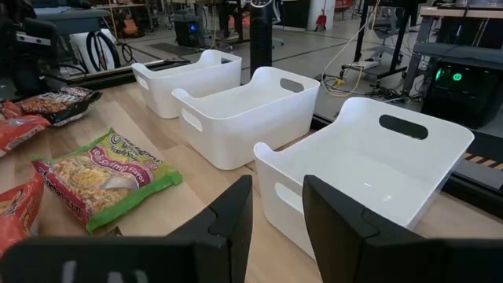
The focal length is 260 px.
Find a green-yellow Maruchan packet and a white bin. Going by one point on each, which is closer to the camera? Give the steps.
Green-yellow Maruchan packet: pixel (102, 178), depth ~ 26.1 cm
White bin: pixel (387, 167), depth ~ 33.6 cm
Compare the depths: 26.1 < 33.6
Answer: green-yellow Maruchan packet
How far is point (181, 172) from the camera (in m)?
0.326
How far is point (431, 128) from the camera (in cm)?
29.5
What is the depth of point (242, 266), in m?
0.080
